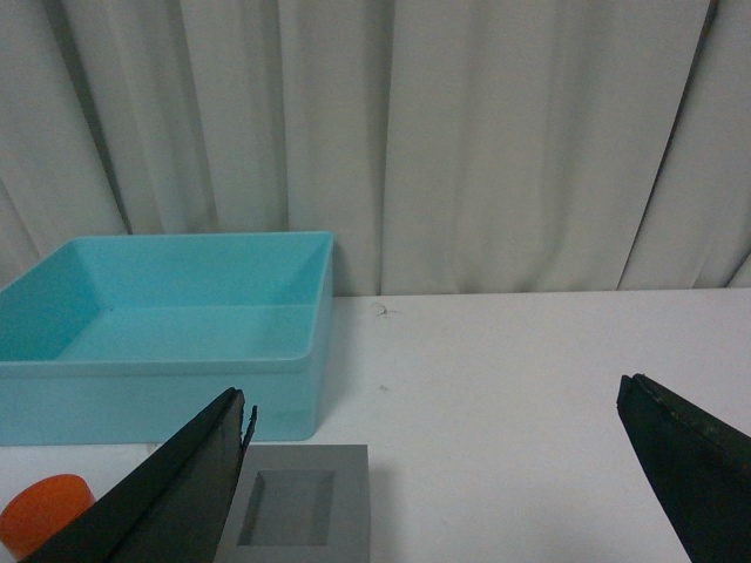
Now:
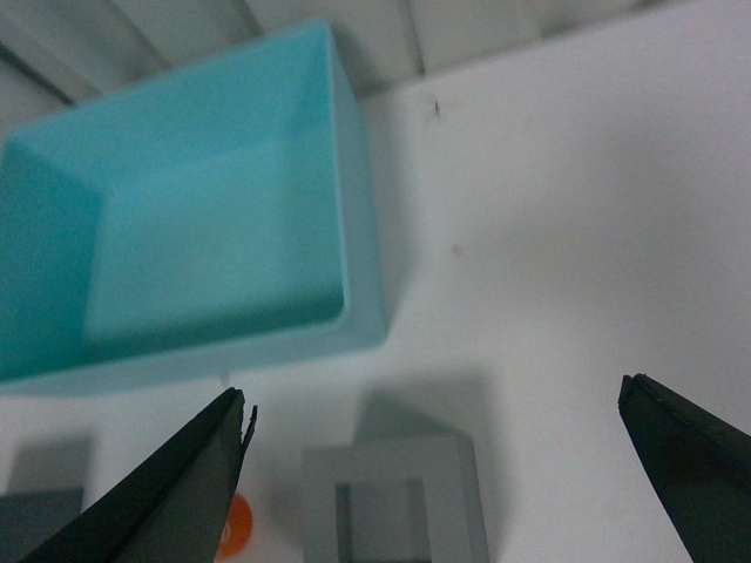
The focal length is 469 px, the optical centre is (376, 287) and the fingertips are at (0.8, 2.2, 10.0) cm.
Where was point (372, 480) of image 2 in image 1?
[293, 471]
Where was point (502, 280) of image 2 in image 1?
[414, 409]
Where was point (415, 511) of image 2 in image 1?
[321, 507]
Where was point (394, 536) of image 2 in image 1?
[296, 525]
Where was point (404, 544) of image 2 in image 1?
[303, 532]
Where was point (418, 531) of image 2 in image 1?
[319, 522]
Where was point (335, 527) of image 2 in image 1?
[245, 511]
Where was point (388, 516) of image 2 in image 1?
[295, 509]
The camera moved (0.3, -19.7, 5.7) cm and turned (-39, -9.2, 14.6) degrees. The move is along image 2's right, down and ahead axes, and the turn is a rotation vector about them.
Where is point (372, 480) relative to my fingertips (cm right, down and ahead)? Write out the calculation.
Same point in image 1: (293, 471)
Lens distortion: small
Without the rotation = (293, 471) rotated by (39, 9.2, -14.6) degrees = (378, 146)
Shift in y = 146 - 480 = -334 px
Pixels from centre = 146 - 287 = -141 px
Depth = (focal length × move down - pixels from centre × move ahead) / shift = (469 × (-19.7) - (-141) × 5.7) / (-334) = (-9239.3 - (-803.7)) / (-334) = -8435.6 / (-334) = 25.3 cm
Right of the camera = (x - centre x) × depth / focal length = (372 - 376) × 25.3 / 469 = -0.2 cm
Down from the camera = (y - centre y) × depth / focal length = (480 - 287) × 25.3 / 469 = 10.4 cm
From the fingertips = (right, down, depth) - fingertips = (-0.2, 10.4, 25.3) - (0.8, 2.2, 10.0) = (-1.0, 8.2, 15.3) cm
Between the fingers? no
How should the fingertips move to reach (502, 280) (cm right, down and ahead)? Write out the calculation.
Same point in image 1: (414, 409)
Lens distortion: small
Without the rotation = (414, 409) rotated by (39, 9.2, -14.6) degrees = (487, 49)
Shift in y = 49 - 280 = -231 px
Pixels from centre = 49 - 287 = -238 px
Depth = (focal length × move down - pixels from centre × move ahead) / shift = (469 × (-19.7) - (-238) × 5.7) / (-231) = (-9239.3 - (-1356.6)) / (-231) = -7882.7 / (-231) = 34.1 cm
Right of the camera = (x - centre x) × depth / focal length = (502 - 376) × 34.1 / 469 = 9.2 cm
Down from the camera = (y - centre y) × depth / focal length = (280 - 287) × 34.1 / 469 = -0.5 cm
From the fingertips = (right, down, depth) - fingertips = (9.2, -0.5, 34.1) - (0.8, 2.2, 10.0) = (8.4, -2.7, 24.1) cm
Between the fingers? no
